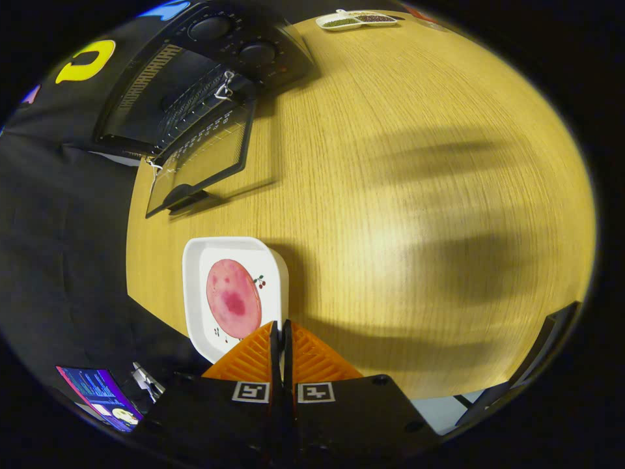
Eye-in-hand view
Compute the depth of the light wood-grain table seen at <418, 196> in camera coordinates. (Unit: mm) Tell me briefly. About 128 mm.
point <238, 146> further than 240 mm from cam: No.
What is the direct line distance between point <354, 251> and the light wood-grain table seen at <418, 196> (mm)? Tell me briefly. Best guess: 63 mm.
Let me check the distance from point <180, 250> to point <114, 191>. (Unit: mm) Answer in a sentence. I'd say 976 mm.
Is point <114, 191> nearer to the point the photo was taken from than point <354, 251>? No.
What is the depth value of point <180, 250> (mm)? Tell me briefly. Roughly 282 mm from the viewpoint.
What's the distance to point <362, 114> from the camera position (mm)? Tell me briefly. Estimated at 150 mm.
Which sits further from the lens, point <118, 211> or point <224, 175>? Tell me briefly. point <118, 211>
